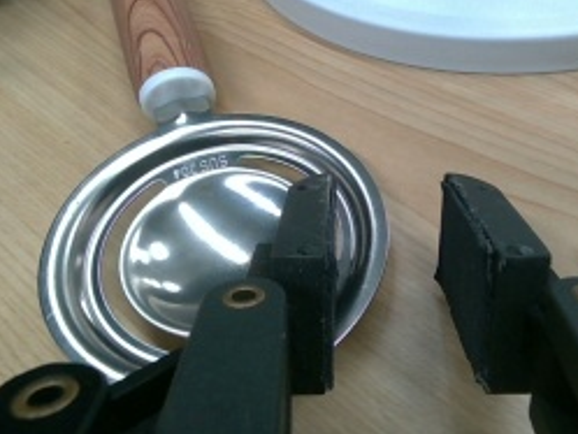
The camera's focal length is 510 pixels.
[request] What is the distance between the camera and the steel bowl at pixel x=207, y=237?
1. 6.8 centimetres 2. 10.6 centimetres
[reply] 2
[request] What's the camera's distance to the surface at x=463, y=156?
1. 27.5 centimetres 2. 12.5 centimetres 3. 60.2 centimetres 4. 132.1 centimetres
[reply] 2
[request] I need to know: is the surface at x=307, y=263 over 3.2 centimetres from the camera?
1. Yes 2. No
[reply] 1
